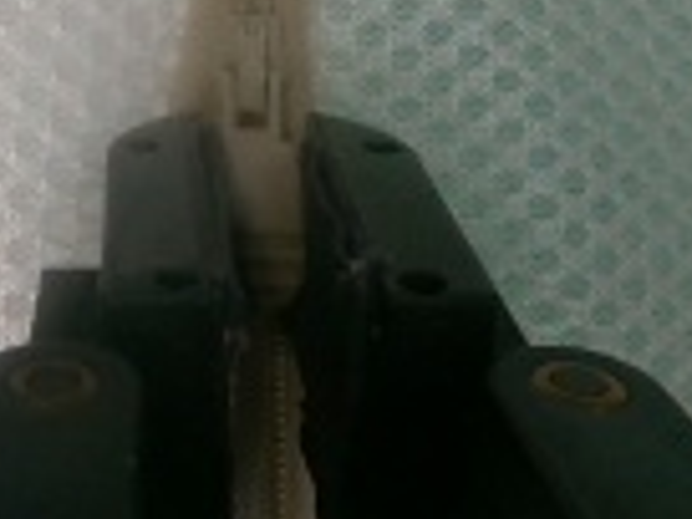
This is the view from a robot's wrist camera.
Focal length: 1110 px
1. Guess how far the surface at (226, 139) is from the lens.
10.4cm.
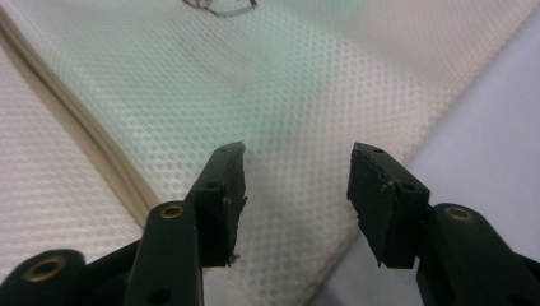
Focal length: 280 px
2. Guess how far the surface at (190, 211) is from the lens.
6.9cm.
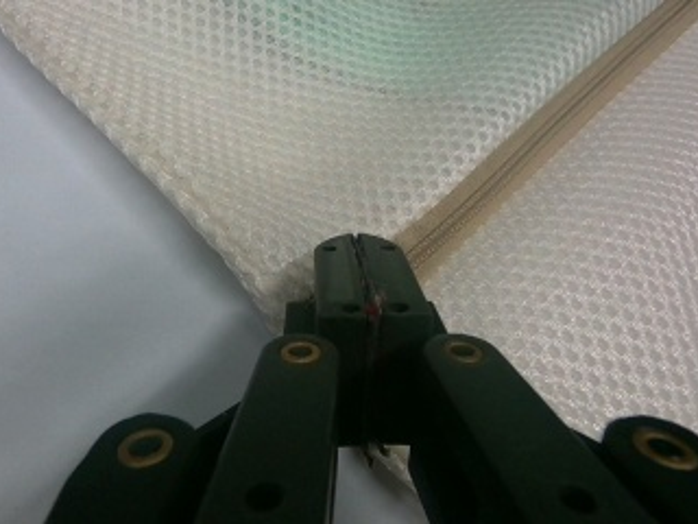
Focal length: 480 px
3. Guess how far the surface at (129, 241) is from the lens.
11.0cm.
